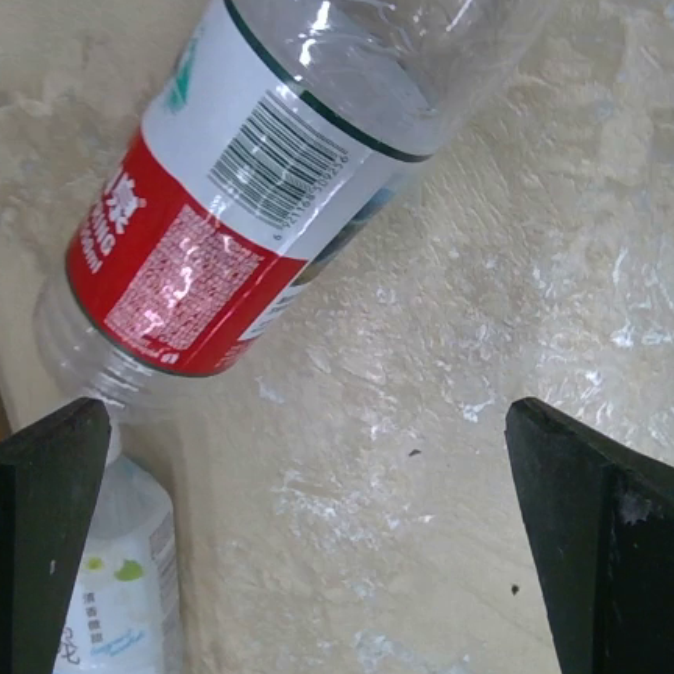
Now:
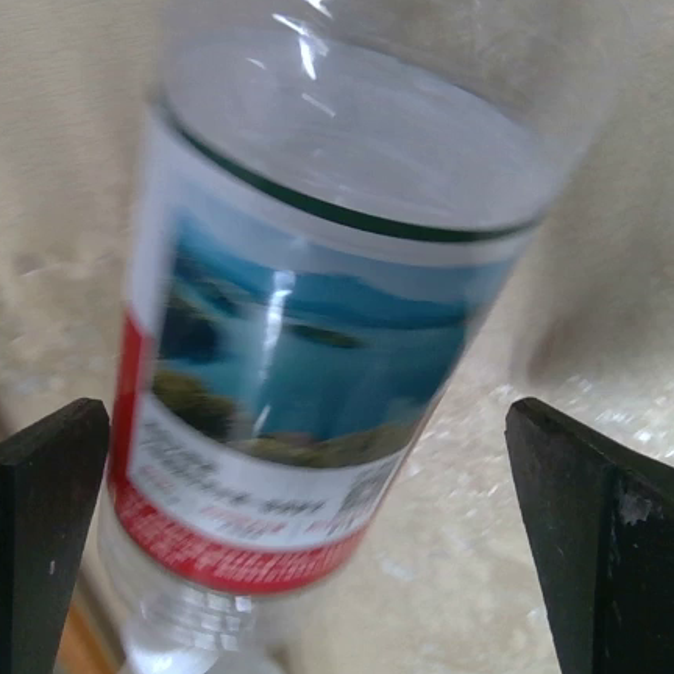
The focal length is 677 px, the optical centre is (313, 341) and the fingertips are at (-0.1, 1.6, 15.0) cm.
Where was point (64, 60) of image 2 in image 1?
out of view
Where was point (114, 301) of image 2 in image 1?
[70, 137]
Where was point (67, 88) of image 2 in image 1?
out of view
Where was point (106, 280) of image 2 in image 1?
[65, 117]
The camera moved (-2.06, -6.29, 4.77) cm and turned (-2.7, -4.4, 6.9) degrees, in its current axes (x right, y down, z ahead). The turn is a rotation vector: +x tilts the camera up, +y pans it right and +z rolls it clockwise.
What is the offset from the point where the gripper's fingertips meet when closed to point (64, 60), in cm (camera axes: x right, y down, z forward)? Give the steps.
In image 1: out of view, so can't triangulate
Depth by eye ≈ 15.8 cm
Right of the camera = (x - centre x) · depth / focal length = (64 - 313) · 15.8 / 677 = -5.8 cm
Down from the camera = (y - centre y) · depth / focal length = (60 - 341) · 15.8 / 677 = -6.6 cm
Offset = (right, down, depth) - fingertips = (-5.8, -6.6, 15.8) - (-0.1, 1.6, 15.0) = (-5.7, -8.2, 0.8) cm
If I closed now, would that point be between the fingertips? no
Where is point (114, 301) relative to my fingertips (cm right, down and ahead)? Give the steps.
In image 1: (70, 137)
Lens distortion: small
Corrected for the turn = (70, 137) rotated by (2.7, 4.4, -6.9) degrees = (100, 135)
Shift in y = 135 - 301 = -166 px
Pixels from centre = 135 - 341 = -206 px
Depth = (focal length · move down - pixels from centre · move ahead) / shift = (677 · (-6.29) - (-206) · 4.77) / (-166) = (-4258.33 - (-982.62)) / (-166) = -3275.71 / (-166) = 19.7 cm
Right of the camera = (x - centre x) · depth / focal length = (114 - 313) · 19.7 / 677 = -5.8 cm
Down from the camera = (y - centre y) · depth / focal length = (301 - 341) · 19.7 / 677 = -1.2 cm
Offset = (right, down, depth) - fingertips = (-5.8, -1.2, 19.7) - (-0.1, 1.6, 15.0) = (-5.7, -2.8, 4.7) cm
If I closed now, would that point be between the fingertips? no
